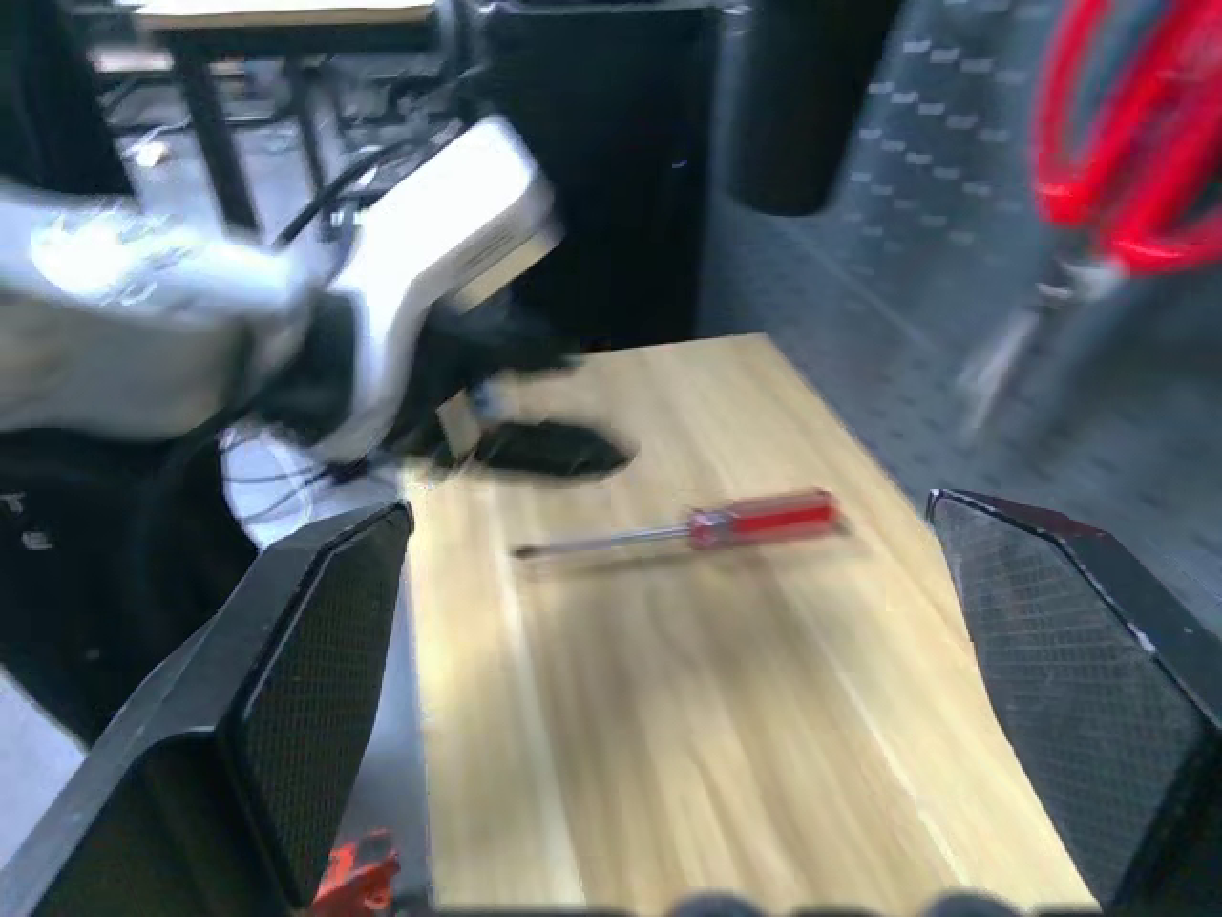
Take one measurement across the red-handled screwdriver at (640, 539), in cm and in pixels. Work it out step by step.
True size ≈ 17.2 cm
Endpoints: (519, 559), (836, 509)
Size in the image = √((836 - 519)² + (559 - 509)²) = 321 px
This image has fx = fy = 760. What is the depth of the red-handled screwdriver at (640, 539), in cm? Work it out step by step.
Depth = focal length · true size / size in the image = 760 · 17.2 / 321 = 40.7 cm
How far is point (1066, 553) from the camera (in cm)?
7.6
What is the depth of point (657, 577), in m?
0.38
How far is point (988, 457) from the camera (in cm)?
36.4
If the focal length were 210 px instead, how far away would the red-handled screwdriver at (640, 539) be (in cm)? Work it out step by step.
Depth = focal length · true size / size in the image = 210 · 17.2 / 321 = 11.3 cm
